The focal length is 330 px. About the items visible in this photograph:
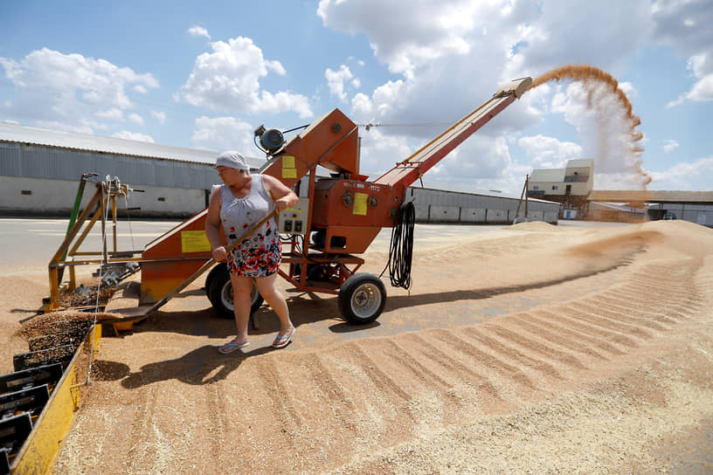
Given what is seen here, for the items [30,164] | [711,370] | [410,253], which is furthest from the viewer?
[30,164]

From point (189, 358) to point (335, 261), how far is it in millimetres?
2210

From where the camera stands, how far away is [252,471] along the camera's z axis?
1.90 m

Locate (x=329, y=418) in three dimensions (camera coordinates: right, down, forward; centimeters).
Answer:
(-19, 130, 236)

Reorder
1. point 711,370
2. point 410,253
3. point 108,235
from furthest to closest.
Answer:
1. point 108,235
2. point 410,253
3. point 711,370

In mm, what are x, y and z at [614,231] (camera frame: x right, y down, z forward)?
(9202, -202, 11719)

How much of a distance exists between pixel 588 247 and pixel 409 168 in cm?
816

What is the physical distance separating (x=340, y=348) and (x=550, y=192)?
57075 mm

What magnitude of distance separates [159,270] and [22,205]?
22705 millimetres

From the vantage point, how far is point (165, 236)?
3846 millimetres

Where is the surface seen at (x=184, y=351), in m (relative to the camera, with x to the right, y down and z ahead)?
(-1.63, 1.08, 3.13)

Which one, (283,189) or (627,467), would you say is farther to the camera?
(283,189)

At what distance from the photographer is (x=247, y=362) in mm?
2924

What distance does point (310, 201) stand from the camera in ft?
14.5

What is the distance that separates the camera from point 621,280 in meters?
6.79

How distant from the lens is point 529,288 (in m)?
6.40

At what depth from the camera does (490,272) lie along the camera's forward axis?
7891 mm

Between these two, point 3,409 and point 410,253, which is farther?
point 410,253

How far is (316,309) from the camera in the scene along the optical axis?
15.8ft

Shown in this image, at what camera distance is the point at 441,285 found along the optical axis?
6.61 m

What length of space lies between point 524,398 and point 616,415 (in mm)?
671

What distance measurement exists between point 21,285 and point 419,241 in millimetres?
11839

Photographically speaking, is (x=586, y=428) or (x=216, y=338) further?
(x=216, y=338)
